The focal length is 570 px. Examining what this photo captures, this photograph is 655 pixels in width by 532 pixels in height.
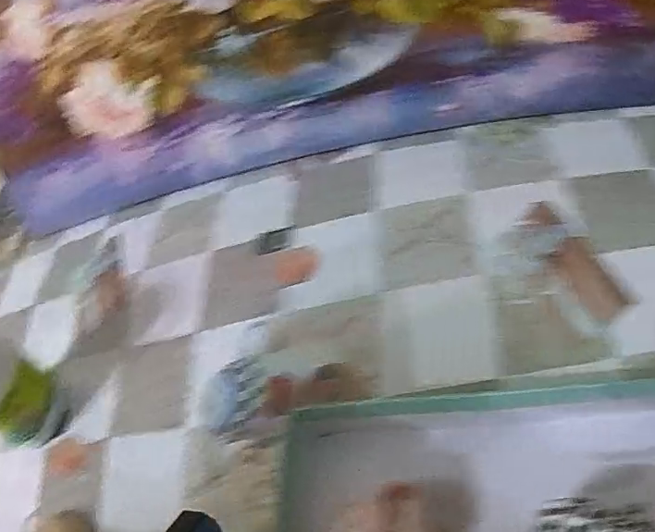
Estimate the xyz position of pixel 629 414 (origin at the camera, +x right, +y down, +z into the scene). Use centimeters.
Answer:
(14.3, 6.9, 23.6)

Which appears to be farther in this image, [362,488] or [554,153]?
[554,153]

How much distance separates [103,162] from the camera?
1.528ft

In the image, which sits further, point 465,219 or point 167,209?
point 167,209

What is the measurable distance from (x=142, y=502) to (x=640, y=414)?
0.279 m

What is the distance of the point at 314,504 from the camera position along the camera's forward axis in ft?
0.855

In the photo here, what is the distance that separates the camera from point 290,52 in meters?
0.396

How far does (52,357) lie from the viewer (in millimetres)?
407

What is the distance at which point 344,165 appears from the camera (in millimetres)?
423

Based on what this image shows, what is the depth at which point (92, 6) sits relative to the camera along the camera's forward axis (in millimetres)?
382

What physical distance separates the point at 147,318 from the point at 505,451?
0.863ft

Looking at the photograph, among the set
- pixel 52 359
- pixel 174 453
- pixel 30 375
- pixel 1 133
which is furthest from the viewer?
pixel 1 133

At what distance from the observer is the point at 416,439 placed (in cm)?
26.7

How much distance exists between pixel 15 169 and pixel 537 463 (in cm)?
49.8

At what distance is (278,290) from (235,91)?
163 mm

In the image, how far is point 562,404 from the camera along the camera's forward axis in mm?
242

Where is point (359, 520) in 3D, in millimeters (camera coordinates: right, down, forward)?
(11, 106, 222)

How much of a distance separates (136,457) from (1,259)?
0.322m

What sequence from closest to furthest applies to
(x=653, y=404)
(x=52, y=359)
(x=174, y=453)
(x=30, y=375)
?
1. (x=653, y=404)
2. (x=174, y=453)
3. (x=30, y=375)
4. (x=52, y=359)

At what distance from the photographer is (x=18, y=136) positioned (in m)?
0.454

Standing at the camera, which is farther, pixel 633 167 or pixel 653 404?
pixel 633 167

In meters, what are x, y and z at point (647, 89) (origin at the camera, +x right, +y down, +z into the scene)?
(0.232, -0.144, 0.369)

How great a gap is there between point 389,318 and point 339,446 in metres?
0.081
